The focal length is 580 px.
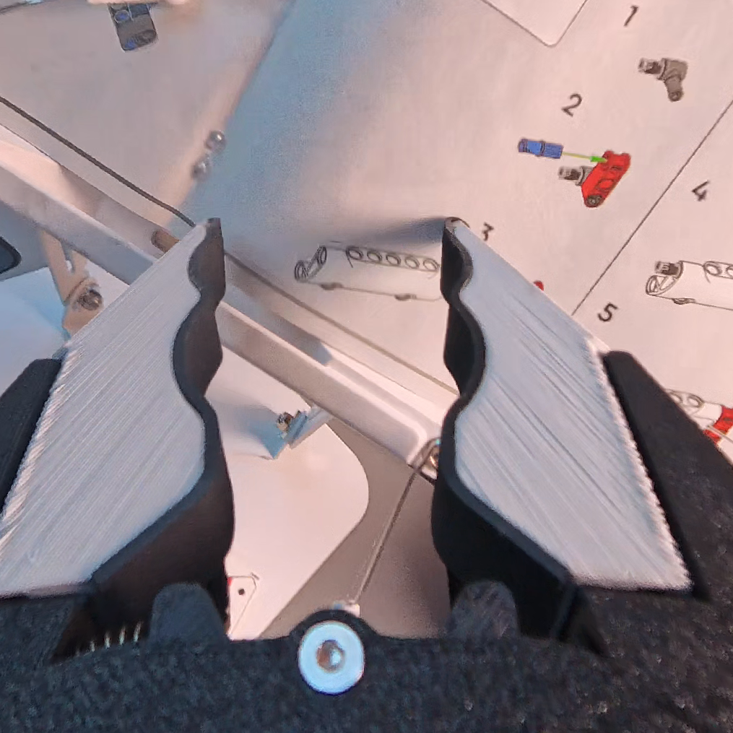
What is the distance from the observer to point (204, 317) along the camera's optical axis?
0.10 meters

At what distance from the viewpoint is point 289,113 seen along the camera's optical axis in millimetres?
139

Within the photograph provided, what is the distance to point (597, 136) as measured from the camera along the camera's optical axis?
137 mm

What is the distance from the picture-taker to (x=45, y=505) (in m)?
0.07

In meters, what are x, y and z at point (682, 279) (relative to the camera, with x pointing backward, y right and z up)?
(-0.152, 0.081, 0.024)

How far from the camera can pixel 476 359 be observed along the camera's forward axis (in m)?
0.10

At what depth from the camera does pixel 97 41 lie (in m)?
0.14

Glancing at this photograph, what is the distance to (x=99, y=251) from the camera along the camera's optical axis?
0.15 m

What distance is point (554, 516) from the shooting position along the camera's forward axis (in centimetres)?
7.3

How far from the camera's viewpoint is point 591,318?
0.15 metres
